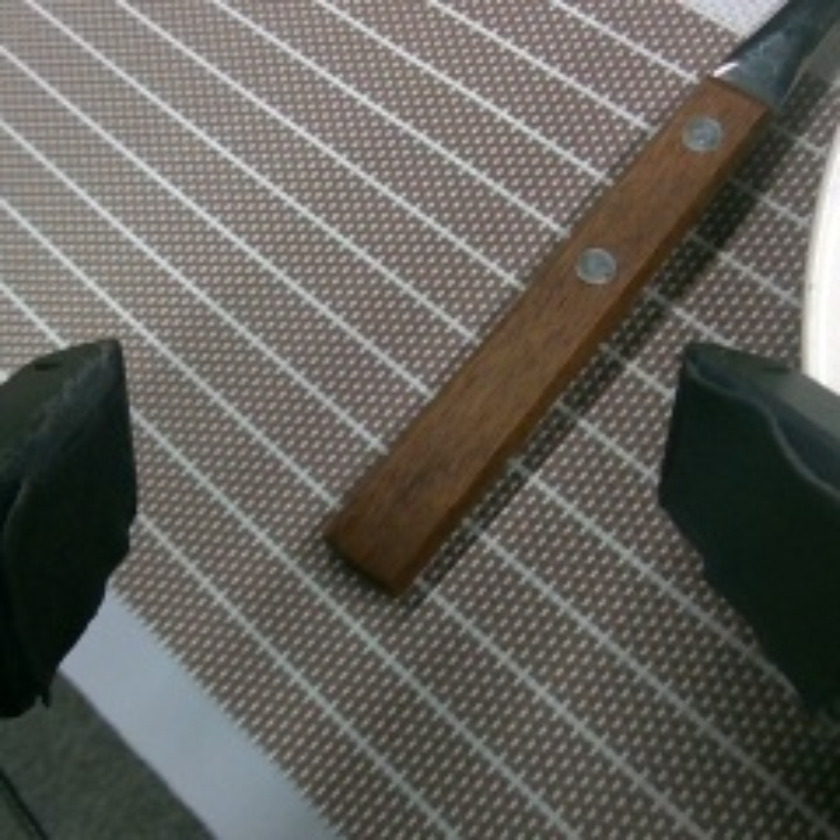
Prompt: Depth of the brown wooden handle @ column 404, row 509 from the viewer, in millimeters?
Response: 122

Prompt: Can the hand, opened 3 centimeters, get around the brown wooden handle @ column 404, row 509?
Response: Yes.

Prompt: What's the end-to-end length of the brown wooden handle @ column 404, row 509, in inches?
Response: 4.0

